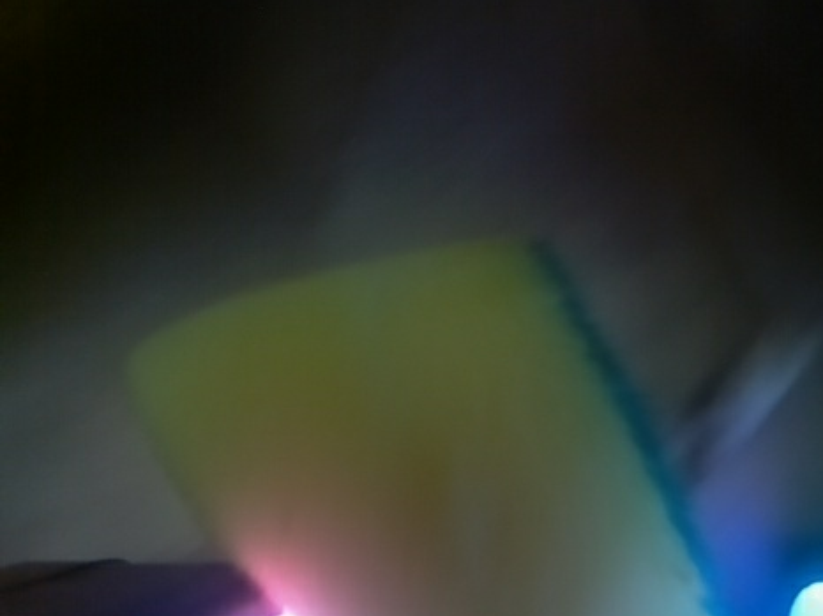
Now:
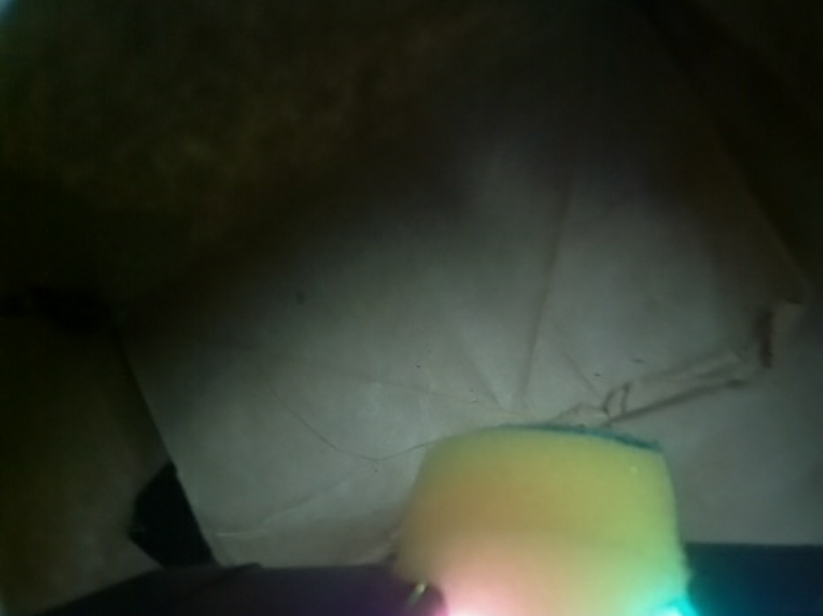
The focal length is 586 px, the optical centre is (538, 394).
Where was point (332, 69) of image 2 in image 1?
out of view
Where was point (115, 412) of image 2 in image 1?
out of view
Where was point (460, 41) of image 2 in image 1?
out of view
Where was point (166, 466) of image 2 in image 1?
out of view
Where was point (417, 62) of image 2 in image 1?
out of view
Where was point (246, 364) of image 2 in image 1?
out of view
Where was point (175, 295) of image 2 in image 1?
out of view
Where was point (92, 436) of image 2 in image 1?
out of view
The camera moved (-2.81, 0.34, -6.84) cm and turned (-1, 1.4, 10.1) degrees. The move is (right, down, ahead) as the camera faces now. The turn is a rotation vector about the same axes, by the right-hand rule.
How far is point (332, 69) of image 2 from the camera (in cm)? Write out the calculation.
Same point in image 1: out of view, so can't triangulate
Depth by eye ≈ 13.2 cm
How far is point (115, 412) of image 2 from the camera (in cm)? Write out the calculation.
Same point in image 1: out of view, so can't triangulate
Depth by eye ≈ 13.6 cm
